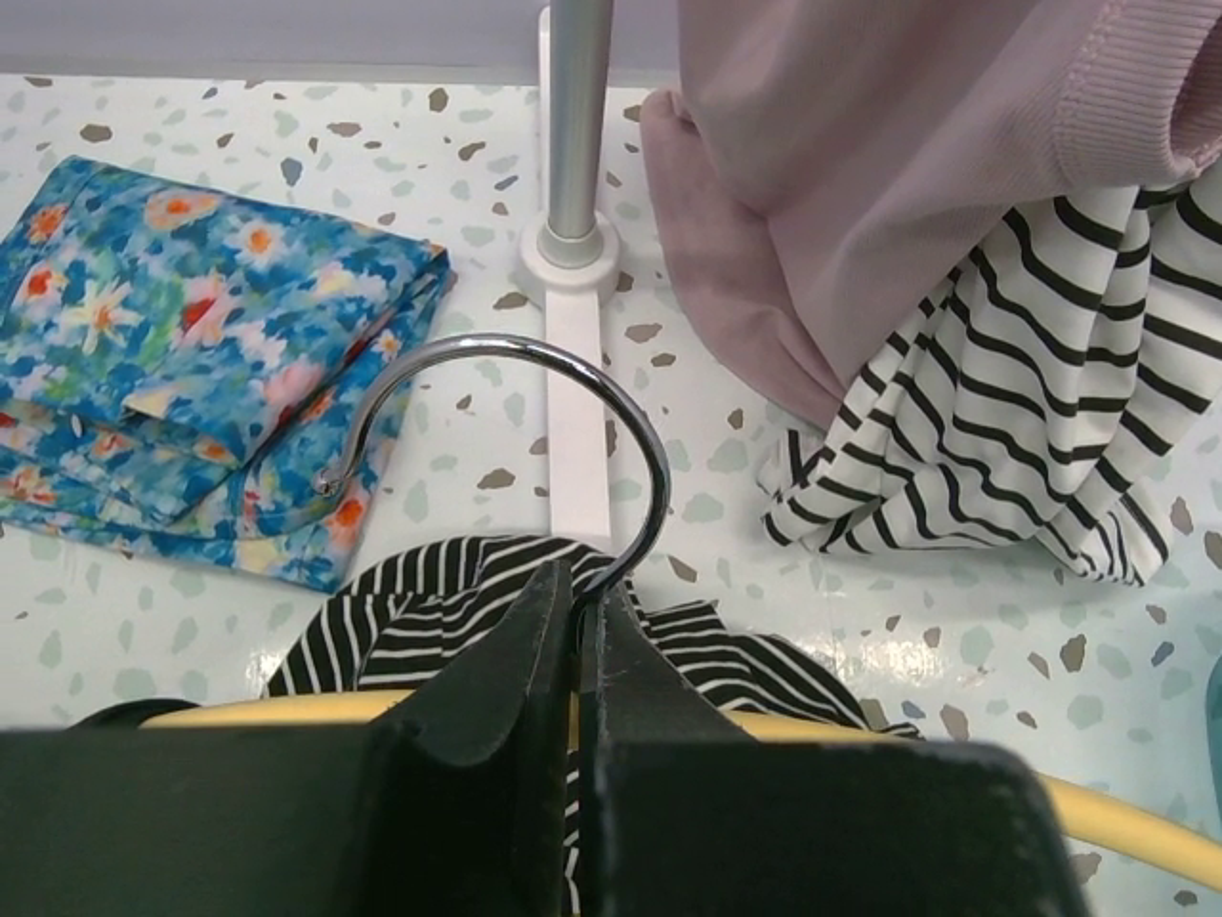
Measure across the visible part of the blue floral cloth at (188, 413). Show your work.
Real size ≈ 18.9 cm
Opposite edges: (157, 554), (238, 198)
Size in the image = sqrt((238 - 157)^2 + (554 - 198)^2) = 365 px
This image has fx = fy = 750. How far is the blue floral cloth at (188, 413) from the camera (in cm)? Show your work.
Depth = focal length * real size / size in the image = 750 * 18.9 / 365 = 38.8 cm
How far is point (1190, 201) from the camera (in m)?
0.23
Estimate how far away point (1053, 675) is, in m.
0.36
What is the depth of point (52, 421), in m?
0.37
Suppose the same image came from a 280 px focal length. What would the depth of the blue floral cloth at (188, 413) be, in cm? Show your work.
Depth = focal length * real size / size in the image = 280 * 18.9 / 365 = 14.5 cm
